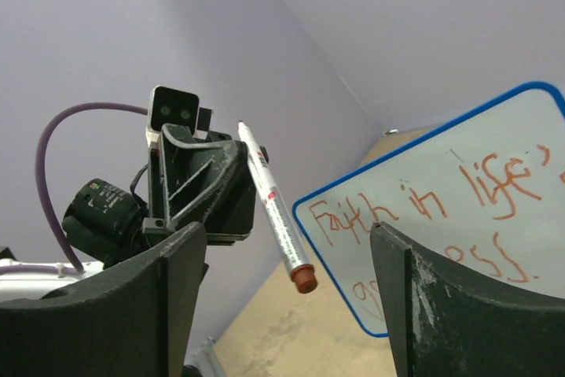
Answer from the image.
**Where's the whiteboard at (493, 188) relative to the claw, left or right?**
I'd say right.

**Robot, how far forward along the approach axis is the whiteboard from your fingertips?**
Still 0.131 m.

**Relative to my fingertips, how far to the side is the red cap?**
0.006 m to the right, approximately.

